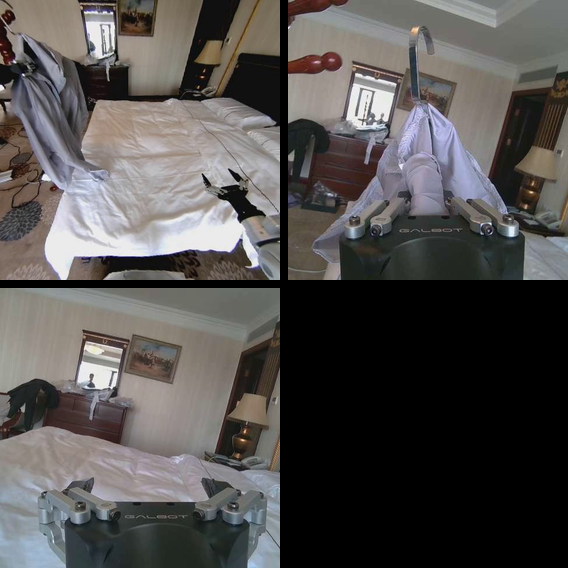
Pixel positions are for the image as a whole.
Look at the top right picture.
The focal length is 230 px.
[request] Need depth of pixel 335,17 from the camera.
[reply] Somewhere near 310.3cm.
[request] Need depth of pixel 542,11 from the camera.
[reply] Somewhere near 215.3cm.
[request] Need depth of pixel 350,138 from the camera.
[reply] Somewhere near 295.0cm.
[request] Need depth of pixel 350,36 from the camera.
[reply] Somewhere near 318.0cm.
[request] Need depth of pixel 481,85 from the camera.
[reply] Somewhere near 374.1cm.
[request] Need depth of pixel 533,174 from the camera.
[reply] Somewhere near 249.4cm.
